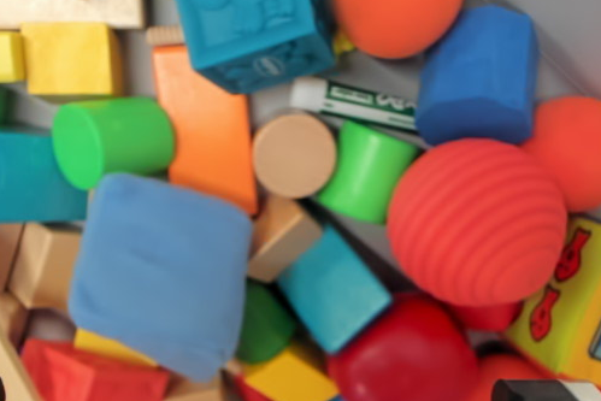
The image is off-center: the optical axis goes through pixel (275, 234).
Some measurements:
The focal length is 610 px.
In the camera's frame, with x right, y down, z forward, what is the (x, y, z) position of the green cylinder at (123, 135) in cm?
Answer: (-7.2, -4.7, 29.3)
